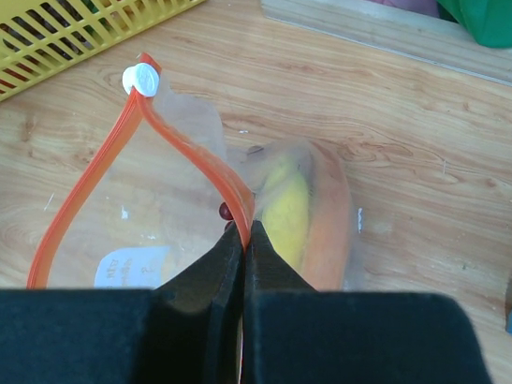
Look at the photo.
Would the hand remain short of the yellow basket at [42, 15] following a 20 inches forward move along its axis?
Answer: Nope
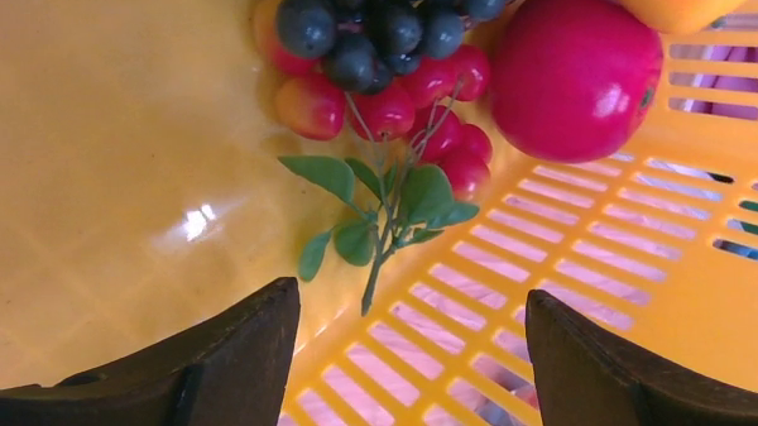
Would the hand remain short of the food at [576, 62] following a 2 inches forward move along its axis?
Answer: Yep
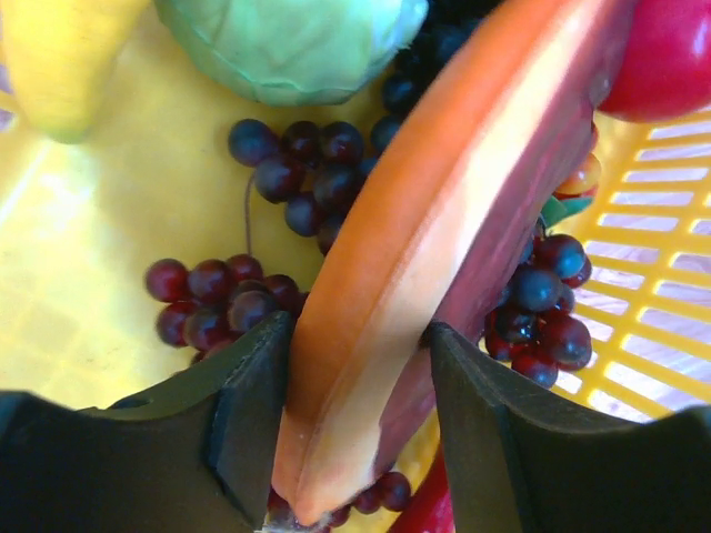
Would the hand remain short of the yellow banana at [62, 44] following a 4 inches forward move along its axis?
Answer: Nope
